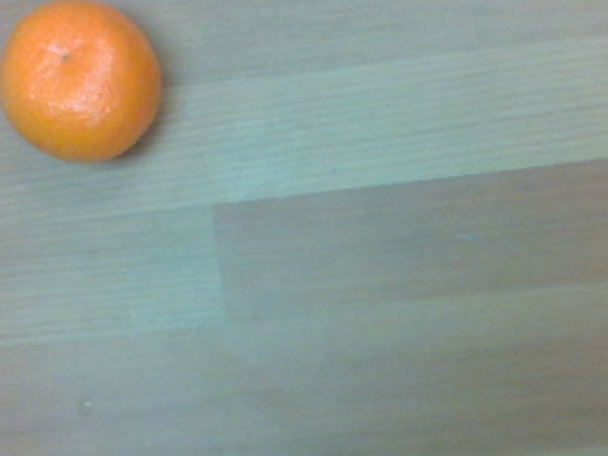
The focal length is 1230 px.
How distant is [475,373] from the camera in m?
0.427

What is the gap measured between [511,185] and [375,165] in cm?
4.8

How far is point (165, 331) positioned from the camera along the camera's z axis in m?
0.434

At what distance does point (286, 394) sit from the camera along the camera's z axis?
1.410 ft

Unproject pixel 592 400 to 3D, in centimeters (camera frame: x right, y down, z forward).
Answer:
(10.0, 6.0, 42.4)

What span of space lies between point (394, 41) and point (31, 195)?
0.459 ft

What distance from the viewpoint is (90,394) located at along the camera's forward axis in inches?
17.07

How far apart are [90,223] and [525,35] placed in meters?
0.168

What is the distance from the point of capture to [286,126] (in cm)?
43.6

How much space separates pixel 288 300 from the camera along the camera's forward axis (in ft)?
1.417

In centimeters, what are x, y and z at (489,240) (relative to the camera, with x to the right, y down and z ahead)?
(6.5, 0.4, 43.0)

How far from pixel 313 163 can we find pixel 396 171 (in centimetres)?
3.0

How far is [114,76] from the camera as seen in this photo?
1.318ft

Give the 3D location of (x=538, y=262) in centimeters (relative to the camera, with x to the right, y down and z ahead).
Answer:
(8.2, 1.2, 42.8)

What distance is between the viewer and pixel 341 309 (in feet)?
1.414

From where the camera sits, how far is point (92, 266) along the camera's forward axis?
0.437m

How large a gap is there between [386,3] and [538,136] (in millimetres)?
72

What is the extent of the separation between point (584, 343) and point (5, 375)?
204 mm
